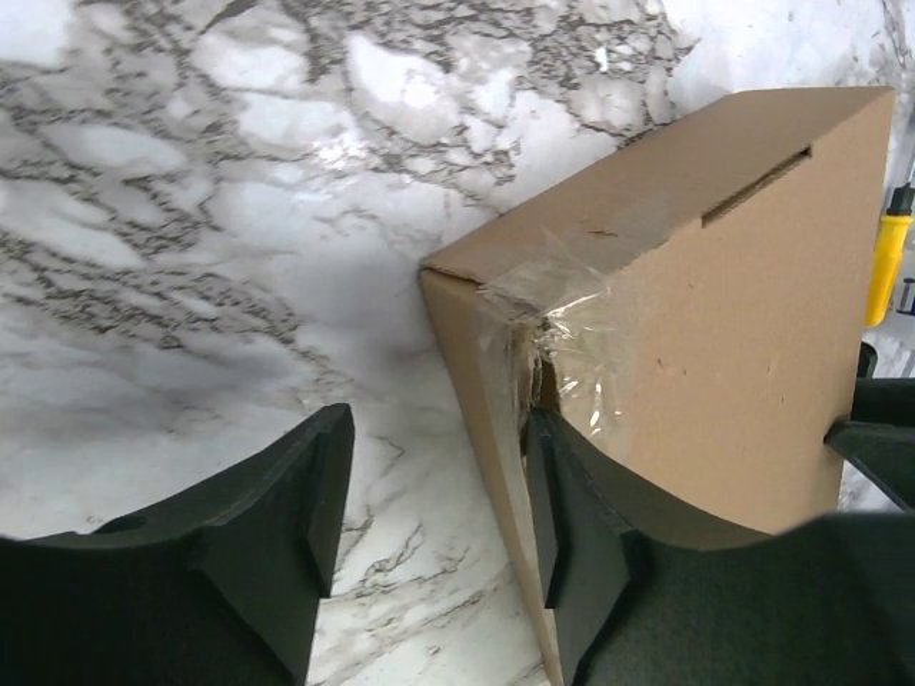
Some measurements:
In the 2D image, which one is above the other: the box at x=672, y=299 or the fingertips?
The box at x=672, y=299 appears above the fingertips in the 2D image.
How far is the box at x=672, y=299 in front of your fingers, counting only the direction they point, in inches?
Around 1.4in forward.
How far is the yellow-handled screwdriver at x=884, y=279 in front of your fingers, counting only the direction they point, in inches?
Around 8.3in forward.
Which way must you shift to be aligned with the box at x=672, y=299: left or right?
right
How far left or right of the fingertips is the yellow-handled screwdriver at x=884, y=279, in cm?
Close to 30.8cm right.
